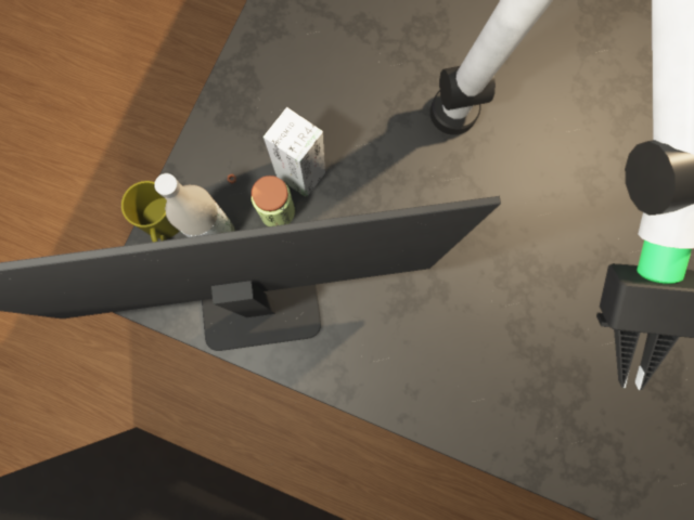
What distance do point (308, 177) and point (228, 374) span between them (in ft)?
2.83

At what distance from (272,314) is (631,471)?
71.4 centimetres

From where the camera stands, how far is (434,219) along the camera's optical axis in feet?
1.67

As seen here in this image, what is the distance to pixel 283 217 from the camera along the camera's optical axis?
0.94m

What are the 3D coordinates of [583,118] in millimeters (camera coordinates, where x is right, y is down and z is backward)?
(486, -291, -1064)

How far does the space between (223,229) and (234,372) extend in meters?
0.78

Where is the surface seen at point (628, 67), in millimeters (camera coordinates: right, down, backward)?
(588, -403, -1087)

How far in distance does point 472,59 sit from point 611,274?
0.43m

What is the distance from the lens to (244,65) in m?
1.07

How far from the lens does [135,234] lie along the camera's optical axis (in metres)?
1.00

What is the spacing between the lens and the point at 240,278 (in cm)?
68.9

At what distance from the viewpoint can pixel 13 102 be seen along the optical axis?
171.9 centimetres

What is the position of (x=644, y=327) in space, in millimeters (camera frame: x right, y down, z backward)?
(316, 72, -552)

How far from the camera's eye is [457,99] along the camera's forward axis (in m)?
0.93

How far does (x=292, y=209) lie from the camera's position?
96.6cm

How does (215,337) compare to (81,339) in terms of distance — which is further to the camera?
(81,339)

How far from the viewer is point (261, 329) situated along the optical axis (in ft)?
3.15

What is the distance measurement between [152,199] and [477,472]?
3.953 feet

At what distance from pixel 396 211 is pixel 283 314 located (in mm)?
535
